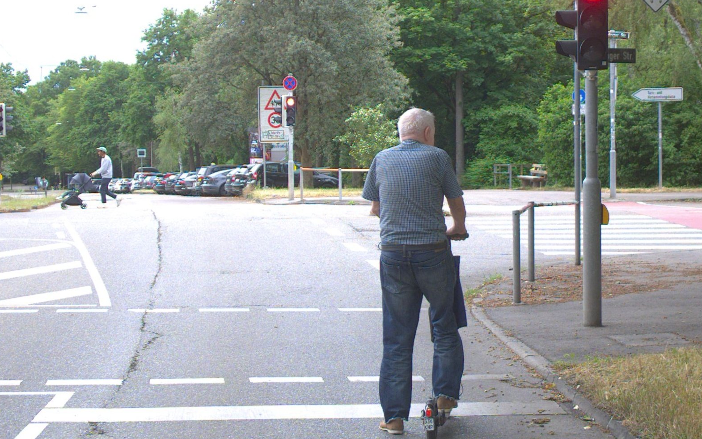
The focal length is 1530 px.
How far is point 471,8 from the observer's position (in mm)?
63129

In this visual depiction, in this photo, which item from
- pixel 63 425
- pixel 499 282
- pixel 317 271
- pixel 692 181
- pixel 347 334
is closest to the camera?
pixel 63 425

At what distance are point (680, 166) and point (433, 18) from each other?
19.0 m

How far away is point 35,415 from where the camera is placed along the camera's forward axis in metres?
9.38

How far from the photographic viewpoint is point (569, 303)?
15974 mm

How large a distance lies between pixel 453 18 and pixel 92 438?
54.3 meters

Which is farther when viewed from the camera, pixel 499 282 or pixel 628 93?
pixel 628 93

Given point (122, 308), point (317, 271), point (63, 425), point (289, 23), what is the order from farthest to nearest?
point (289, 23) > point (317, 271) > point (122, 308) > point (63, 425)

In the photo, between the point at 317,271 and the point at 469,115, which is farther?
the point at 469,115

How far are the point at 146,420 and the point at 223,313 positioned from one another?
20.3 feet

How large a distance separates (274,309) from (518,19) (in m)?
48.4

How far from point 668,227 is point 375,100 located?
85.9 ft

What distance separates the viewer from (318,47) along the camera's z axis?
51.3 metres

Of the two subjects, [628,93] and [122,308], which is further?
[628,93]

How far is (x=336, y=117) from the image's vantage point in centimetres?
5353

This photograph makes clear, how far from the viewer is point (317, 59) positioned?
173ft

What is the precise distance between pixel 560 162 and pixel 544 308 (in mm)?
35287

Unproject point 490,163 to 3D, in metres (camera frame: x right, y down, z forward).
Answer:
(5.59, -2.23, 61.36)

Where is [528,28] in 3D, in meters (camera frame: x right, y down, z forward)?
(7.33, -7.82, 63.12)

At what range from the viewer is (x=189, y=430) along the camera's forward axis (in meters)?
8.84

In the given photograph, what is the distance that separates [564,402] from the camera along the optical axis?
9955mm

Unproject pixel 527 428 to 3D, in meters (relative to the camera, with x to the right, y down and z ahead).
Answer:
(1.04, 1.22, 8.98)

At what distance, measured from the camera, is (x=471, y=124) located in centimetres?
6360
